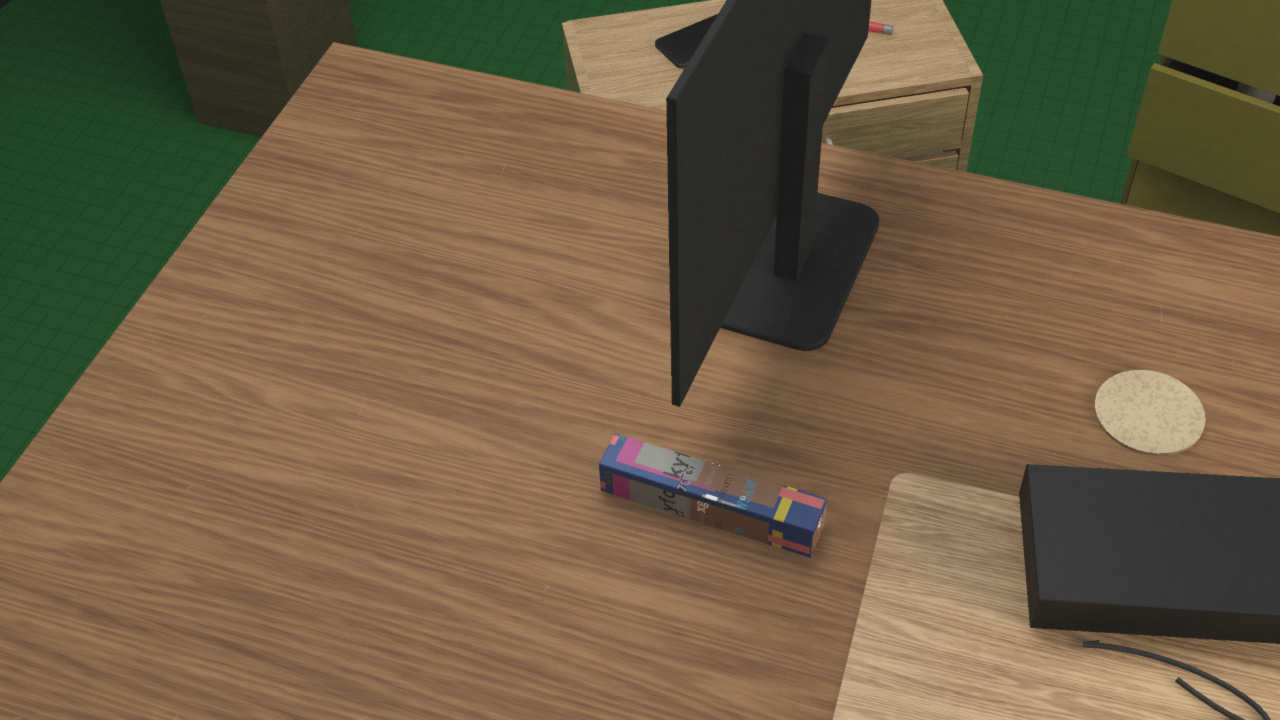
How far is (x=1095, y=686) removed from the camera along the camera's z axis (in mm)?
1313

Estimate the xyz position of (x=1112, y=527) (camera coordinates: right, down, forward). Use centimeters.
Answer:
(41.2, 14.6, 136.3)

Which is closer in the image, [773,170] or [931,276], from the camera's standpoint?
[773,170]

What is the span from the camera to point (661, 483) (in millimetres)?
1413

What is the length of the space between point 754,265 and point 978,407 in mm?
280

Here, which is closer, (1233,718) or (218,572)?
(1233,718)

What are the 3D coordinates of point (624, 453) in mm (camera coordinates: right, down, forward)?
(-14, 86, 1436)

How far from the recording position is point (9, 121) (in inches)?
116.26

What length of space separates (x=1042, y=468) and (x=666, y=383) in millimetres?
371

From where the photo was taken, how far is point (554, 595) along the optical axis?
54.62 inches

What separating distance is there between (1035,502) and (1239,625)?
19.5 centimetres

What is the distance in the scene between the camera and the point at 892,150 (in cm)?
213.4

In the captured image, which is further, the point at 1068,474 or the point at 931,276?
the point at 931,276

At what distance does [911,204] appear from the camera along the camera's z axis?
1702 mm

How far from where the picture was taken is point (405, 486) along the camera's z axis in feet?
4.825

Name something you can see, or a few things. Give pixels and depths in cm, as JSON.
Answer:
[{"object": "coaster", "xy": [1149, 412], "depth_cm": 150.0}, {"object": "box", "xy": [713, 494], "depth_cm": 140.2}]

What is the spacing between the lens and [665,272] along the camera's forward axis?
5.397 feet

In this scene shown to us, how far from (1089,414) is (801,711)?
43.2cm
